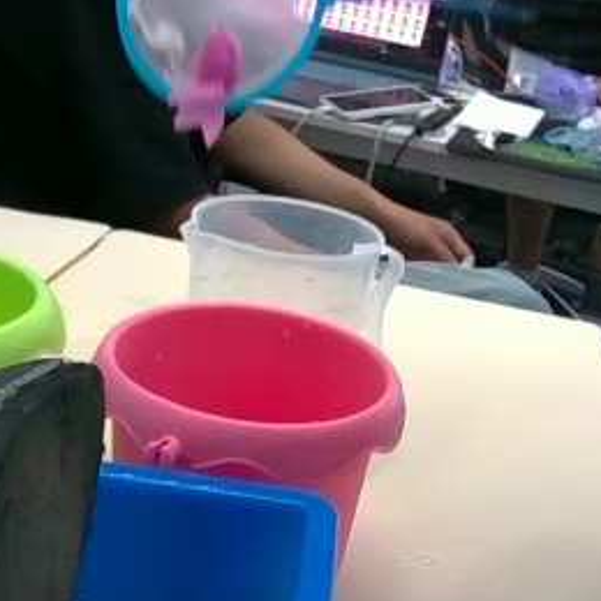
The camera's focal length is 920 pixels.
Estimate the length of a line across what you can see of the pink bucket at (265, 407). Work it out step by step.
True size ≈ 10.9 cm
Edges: (103, 343), (373, 451)
Size in the image = sqrt((373 - 103)^2 + (451 - 343)^2) = 291 px
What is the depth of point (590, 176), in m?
1.181
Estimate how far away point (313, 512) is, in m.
0.288
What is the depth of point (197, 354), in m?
0.399
